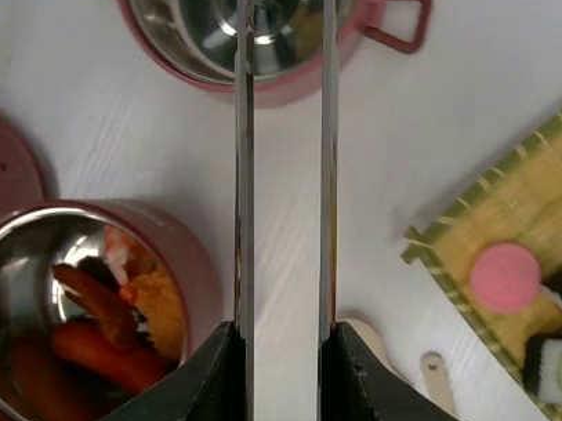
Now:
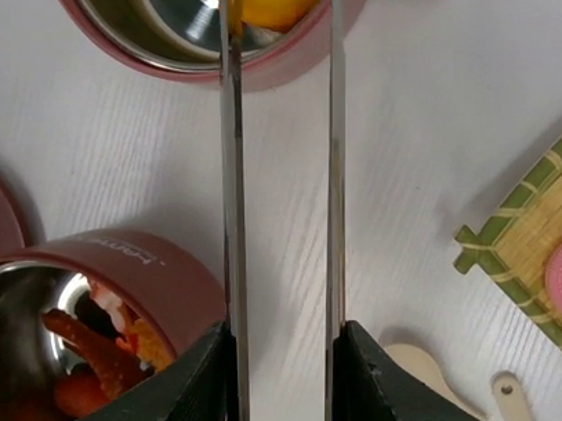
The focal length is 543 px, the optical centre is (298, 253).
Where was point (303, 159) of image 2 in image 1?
[290, 162]
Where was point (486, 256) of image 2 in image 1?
[426, 252]
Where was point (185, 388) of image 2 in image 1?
on the gripper
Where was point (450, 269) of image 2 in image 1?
[398, 261]
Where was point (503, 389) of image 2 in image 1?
[430, 366]
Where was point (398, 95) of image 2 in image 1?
[371, 122]
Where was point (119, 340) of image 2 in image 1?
[122, 290]
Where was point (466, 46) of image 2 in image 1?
[426, 91]
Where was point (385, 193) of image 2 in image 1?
[353, 197]
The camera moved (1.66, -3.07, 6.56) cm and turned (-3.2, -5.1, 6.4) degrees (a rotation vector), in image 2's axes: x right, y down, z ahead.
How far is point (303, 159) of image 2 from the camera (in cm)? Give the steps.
Same point in image 1: (290, 162)
Lens distortion: small
With the camera's turn undone = (290, 162) rotated by (3.2, 5.1, -6.4) degrees = (327, 129)
Shift in y = 129 - 159 = -30 px
Pixels from centre = 129 - 253 = -124 px
Depth = (focal length × move down - pixels from centre × move ahead) / shift = (543 × (-3.07) - (-124) × 6.56) / (-30) = (-1667.01 - (-813.44)) / (-30) = -853.57 / (-30) = 28.5 cm
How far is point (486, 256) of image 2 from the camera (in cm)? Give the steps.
Same point in image 1: (426, 252)
Lens distortion: small
With the camera's turn undone = (426, 252) rotated by (3.2, 5.1, -6.4) degrees = (476, 204)
Shift in y = 204 - 256 = -52 px
Pixels from centre = 204 - 253 = -49 px
Depth = (focal length × move down - pixels from centre × move ahead) / shift = (543 × (-3.07) - (-49) × 6.56) / (-52) = (-1667.01 - (-321.44)) / (-52) = -1345.57 / (-52) = 25.9 cm
